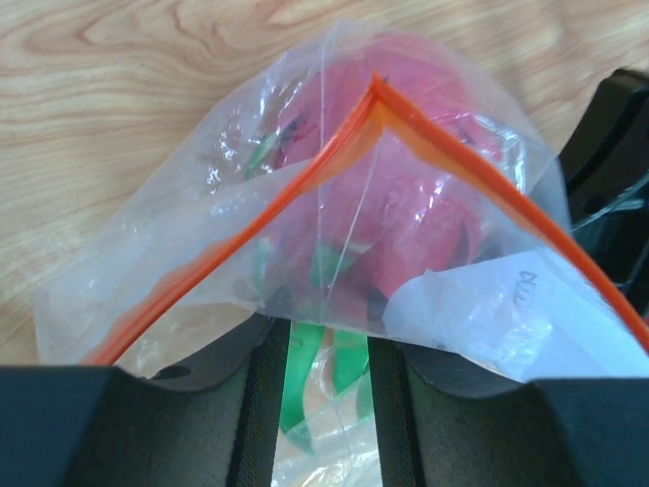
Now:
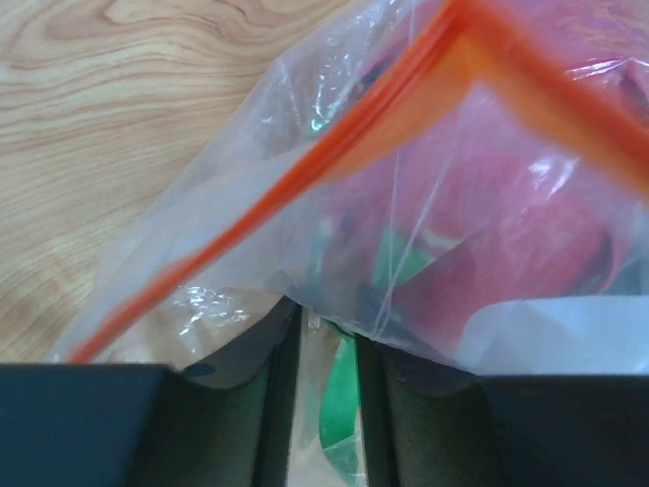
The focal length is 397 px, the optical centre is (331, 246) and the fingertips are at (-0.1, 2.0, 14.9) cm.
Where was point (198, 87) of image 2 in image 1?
[165, 105]
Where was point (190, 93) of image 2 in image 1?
[158, 109]
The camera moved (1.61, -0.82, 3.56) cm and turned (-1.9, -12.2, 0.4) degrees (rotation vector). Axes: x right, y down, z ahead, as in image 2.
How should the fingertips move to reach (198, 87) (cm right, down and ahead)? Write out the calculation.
In image 1: (165, 105)
Lens distortion: small
With the camera's turn undone = (165, 105) rotated by (1.9, 12.2, -0.4) degrees = (255, 100)
Disparity in x = 255 - 198 = 57 px
Pixels from centre = 255 - 331 = -76 px
Depth = (focal length · move right - pixels from centre · move ahead) / disparity = (397 · 1.61 - (-76) · 3.56) / 57 = (639.17 - (-270.56)) / 57 = 909.73 / 57 = 16.0 cm
Right of the camera = (x - centre x) · depth / focal length = (198 - 331) · 16.0 / 397 = -5.4 cm
Down from the camera = (y - centre y) · depth / focal length = (87 - 246) · 16.0 / 397 = -6.4 cm
Offset = (right, down, depth) - fingertips = (-5.4, -6.4, 16.0) - (-0.1, 2.0, 14.9) = (-5.3, -8.4, 1.1) cm
Is that point where the fingertips would close? no
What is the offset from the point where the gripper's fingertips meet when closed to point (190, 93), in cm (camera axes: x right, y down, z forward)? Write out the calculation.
In image 1: (158, 109)
Lens distortion: small
With the camera's turn undone = (158, 109) rotated by (1.9, 12.2, -0.4) degrees = (249, 105)
Disparity in x = 249 - 190 = 59 px
Pixels from centre = 249 - 331 = -82 px
Depth = (focal length · move right - pixels from centre · move ahead) / disparity = (397 · 1.61 - (-82) · 3.56) / 59 = (639.17 - (-291.92)) / 59 = 931.09 / 59 = 15.8 cm
Right of the camera = (x - centre x) · depth / focal length = (190 - 331) · 15.8 / 397 = -5.6 cm
Down from the camera = (y - centre y) · depth / focal length = (93 - 246) · 15.8 / 397 = -6.1 cm
Offset = (right, down, depth) - fingertips = (-5.6, -6.1, 15.8) - (-0.1, 2.0, 14.9) = (-5.5, -8.1, 0.9) cm
Is that point where the fingertips would close? no
